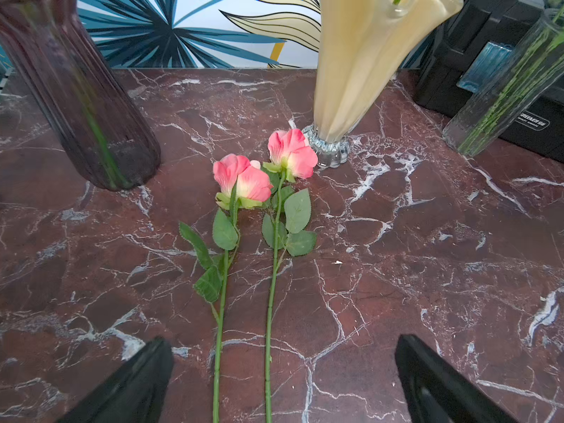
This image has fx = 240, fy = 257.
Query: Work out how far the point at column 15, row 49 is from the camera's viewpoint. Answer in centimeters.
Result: I'd say 18.7 cm.
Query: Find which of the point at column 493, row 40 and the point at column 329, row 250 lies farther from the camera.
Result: The point at column 493, row 40 sits farther back.
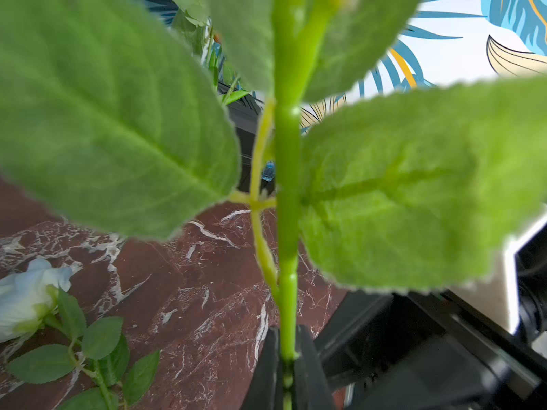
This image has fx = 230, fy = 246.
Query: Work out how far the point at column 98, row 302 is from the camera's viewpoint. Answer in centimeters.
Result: I'd say 31.8 cm.
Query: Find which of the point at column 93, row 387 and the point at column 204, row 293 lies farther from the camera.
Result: The point at column 204, row 293 sits farther back.
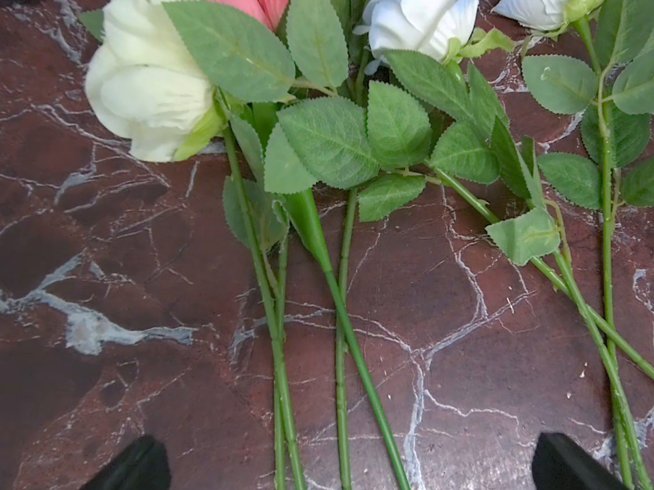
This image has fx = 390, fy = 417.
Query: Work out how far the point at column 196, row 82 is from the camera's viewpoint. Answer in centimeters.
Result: I'd say 18.7 cm.
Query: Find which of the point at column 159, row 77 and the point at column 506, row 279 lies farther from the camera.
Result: The point at column 506, row 279 sits farther back.
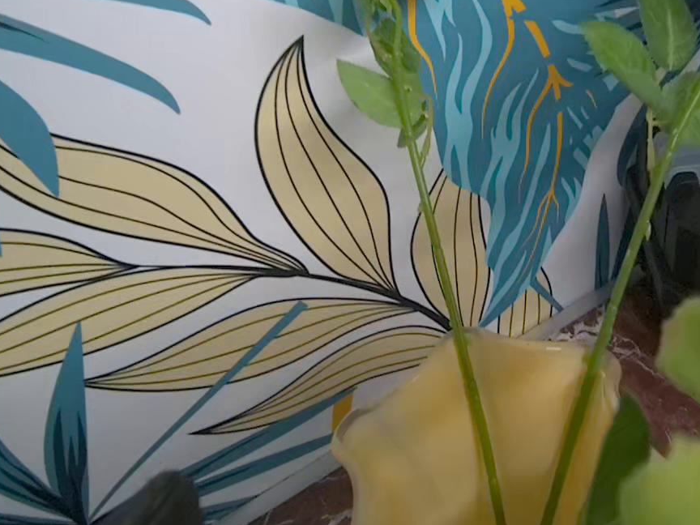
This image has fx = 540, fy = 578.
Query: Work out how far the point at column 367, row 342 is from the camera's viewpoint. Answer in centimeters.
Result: I'd say 53.0 cm.
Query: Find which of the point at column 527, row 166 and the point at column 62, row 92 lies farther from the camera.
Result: The point at column 527, row 166 sits farther back.
